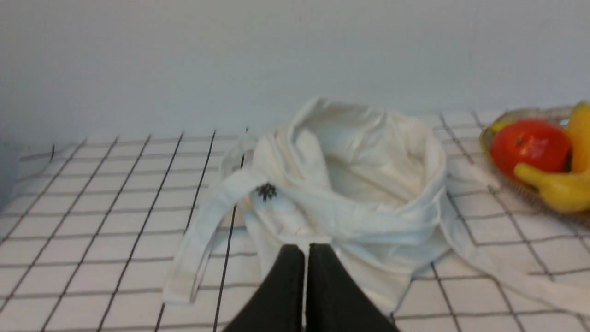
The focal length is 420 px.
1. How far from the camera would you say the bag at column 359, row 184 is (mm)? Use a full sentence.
The distance between the lens and the bag at column 359, row 184 is 498 mm.
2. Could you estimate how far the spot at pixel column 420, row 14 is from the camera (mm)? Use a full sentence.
In this image, the depth of the spot at pixel column 420, row 14 is roughly 547 mm.
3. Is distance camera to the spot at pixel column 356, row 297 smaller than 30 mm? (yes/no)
no
